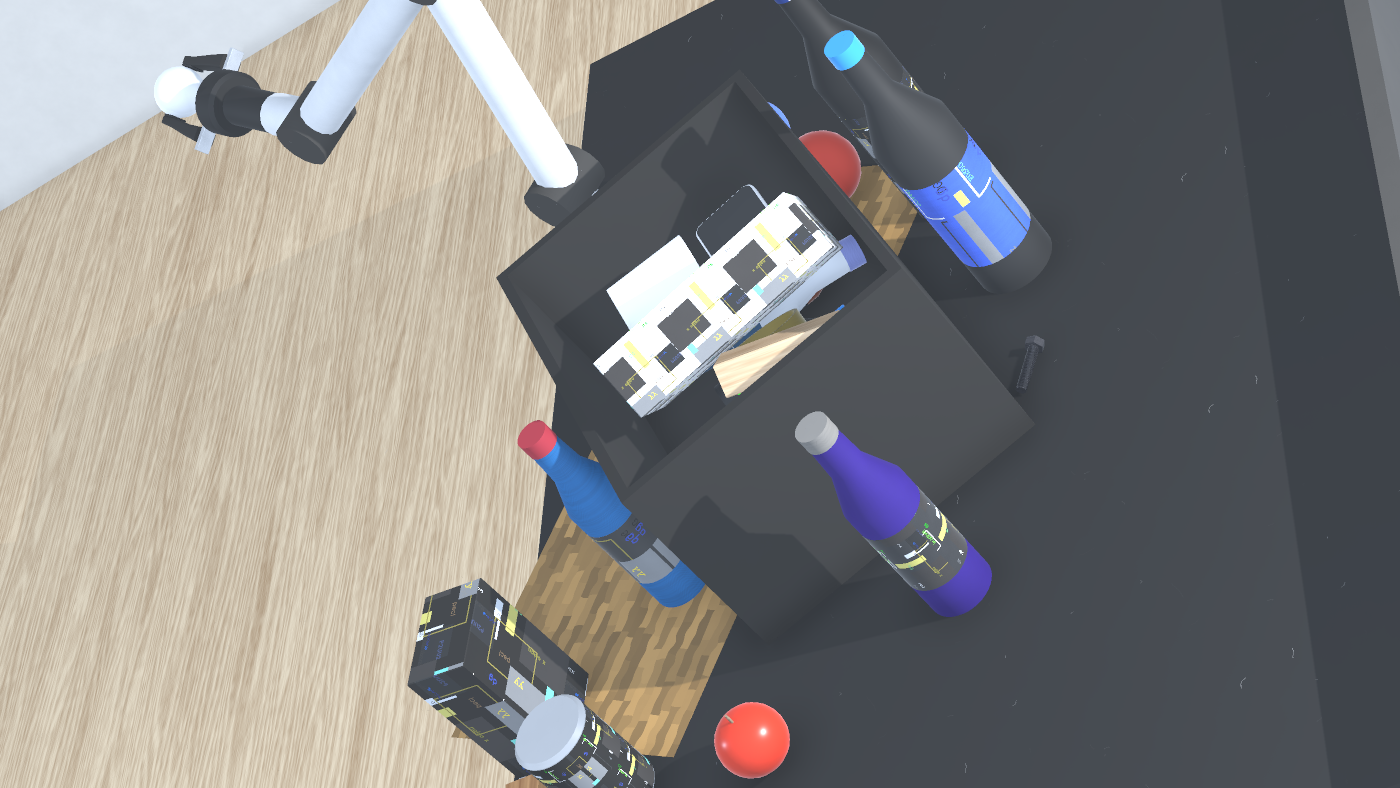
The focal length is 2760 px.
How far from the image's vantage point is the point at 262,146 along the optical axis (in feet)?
18.53

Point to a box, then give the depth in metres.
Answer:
(488, 667), 2.393 metres

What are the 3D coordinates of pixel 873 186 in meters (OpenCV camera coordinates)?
(0.171, -0.204, 2.718)

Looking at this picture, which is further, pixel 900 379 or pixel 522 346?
pixel 522 346

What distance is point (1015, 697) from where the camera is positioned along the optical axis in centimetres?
219.5

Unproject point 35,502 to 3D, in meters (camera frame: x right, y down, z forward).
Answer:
(-1.275, 0.208, 5.303)

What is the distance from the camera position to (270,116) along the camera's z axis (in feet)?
9.50

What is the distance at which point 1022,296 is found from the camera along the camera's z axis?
8.157 ft

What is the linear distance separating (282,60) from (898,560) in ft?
12.58

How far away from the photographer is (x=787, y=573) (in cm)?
236.9

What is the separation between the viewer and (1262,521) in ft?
7.07

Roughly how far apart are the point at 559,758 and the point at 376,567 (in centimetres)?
223.7

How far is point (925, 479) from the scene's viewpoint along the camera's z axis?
2.37 meters

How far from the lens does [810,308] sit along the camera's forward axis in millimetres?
2653

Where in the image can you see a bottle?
[945, 174]

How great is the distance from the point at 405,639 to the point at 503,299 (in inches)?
27.86

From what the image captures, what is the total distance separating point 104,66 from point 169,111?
3.01m

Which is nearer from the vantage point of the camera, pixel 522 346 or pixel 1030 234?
pixel 1030 234

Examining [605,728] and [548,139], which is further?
[548,139]
